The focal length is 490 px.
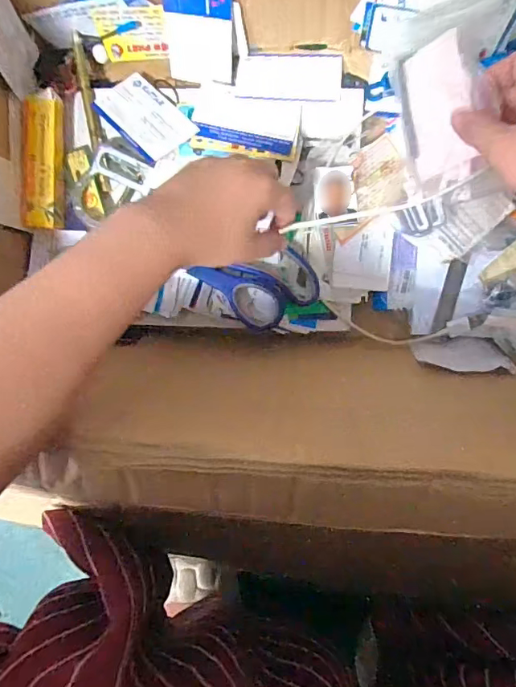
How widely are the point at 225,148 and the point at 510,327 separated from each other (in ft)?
0.903

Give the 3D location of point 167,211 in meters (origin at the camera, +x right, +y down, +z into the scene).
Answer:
(-0.050, -0.074, 0.273)

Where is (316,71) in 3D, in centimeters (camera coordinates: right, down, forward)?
(5.1, -23.7, 42.7)

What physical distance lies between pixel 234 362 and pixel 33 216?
8.61 inches

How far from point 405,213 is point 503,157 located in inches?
4.75

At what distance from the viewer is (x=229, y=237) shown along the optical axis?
0.298 meters

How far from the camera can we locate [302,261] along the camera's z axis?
409 mm

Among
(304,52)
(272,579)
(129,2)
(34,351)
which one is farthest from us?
(304,52)

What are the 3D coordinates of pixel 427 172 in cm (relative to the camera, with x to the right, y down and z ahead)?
(12.2, -12.3, 35.3)

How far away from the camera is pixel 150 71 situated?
443 mm

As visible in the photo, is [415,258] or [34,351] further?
[415,258]

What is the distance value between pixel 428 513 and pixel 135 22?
0.432 meters

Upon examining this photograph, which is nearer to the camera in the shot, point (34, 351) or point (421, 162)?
point (34, 351)

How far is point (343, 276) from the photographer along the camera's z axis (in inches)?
16.94

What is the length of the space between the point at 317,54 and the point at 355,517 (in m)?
0.389

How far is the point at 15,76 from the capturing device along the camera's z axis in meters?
0.408

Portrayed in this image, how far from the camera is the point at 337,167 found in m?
0.415

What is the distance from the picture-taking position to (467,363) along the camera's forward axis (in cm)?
39.4

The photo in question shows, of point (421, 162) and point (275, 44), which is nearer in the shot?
point (421, 162)

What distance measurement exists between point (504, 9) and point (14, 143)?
0.394m

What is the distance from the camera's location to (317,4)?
0.386 metres

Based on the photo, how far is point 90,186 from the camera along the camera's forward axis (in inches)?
16.98

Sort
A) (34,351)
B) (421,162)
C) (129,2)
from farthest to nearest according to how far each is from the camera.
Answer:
(129,2)
(421,162)
(34,351)
